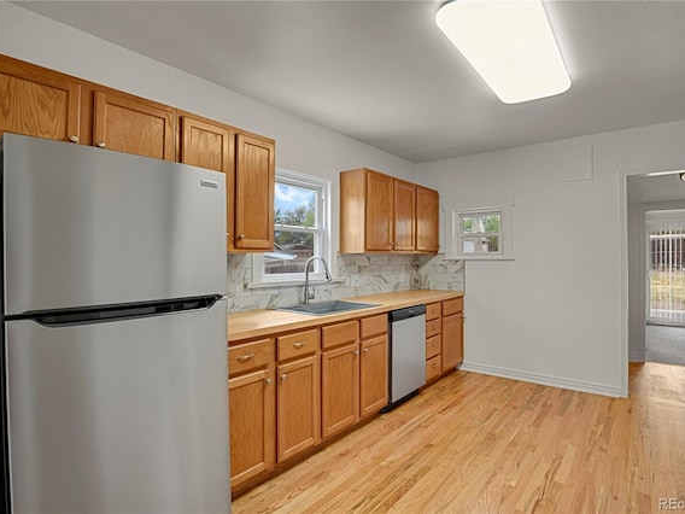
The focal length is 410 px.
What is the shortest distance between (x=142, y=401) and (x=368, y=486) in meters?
1.43

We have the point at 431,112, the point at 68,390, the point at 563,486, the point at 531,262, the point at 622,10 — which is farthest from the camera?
the point at 531,262

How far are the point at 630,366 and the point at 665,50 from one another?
3.88 m

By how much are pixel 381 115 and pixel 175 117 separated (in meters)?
1.75

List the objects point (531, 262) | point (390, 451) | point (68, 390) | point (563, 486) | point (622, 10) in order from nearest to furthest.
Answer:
point (68, 390) → point (622, 10) → point (563, 486) → point (390, 451) → point (531, 262)

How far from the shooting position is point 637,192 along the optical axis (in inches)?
187

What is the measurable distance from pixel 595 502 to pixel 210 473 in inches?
78.2

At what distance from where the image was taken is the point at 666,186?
4.51 metres

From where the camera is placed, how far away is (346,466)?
2.54 meters

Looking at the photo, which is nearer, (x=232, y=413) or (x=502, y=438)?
(x=232, y=413)

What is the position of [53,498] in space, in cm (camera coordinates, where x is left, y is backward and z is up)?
(92, -131, -77)

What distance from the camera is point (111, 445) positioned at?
1.43 metres

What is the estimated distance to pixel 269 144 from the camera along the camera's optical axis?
9.08 ft

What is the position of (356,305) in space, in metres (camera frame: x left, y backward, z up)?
(-0.12, -3.53, -0.43)

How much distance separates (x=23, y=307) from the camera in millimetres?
1253

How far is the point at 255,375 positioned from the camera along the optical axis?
2.24m

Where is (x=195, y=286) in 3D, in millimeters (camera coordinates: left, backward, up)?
(614, -1716, -124)

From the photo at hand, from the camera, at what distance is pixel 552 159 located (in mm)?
4119

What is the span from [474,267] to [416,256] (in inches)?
29.8

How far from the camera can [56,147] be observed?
1315mm

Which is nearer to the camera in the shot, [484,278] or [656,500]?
[656,500]

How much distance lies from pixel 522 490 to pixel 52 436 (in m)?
2.28
